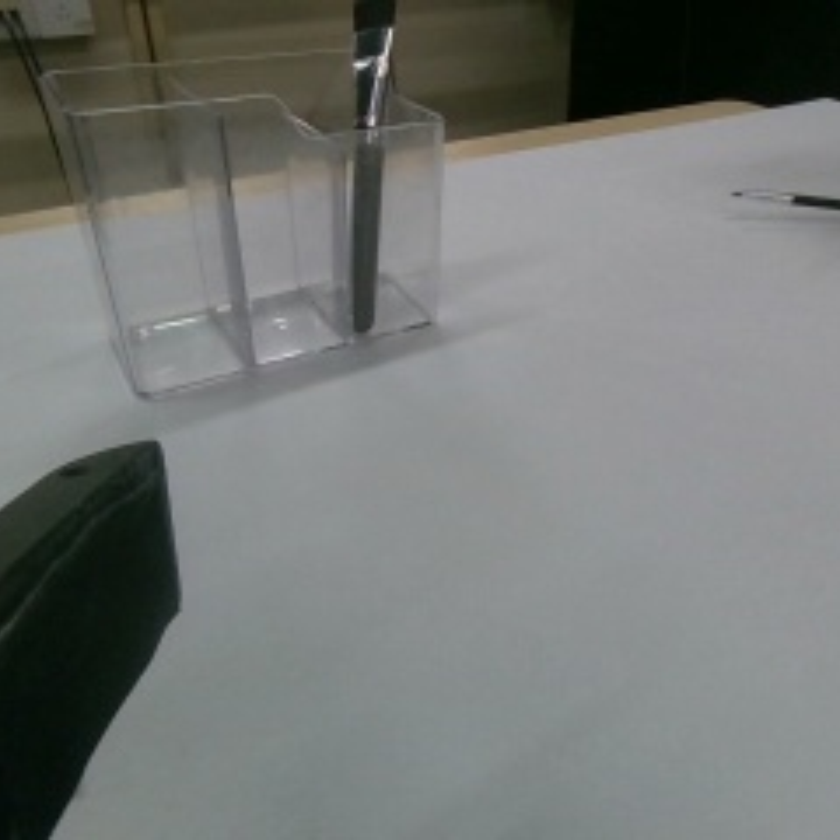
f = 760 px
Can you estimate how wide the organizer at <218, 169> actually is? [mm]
My estimate is 126 millimeters.
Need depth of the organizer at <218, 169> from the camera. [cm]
The depth is 24.1 centimeters.
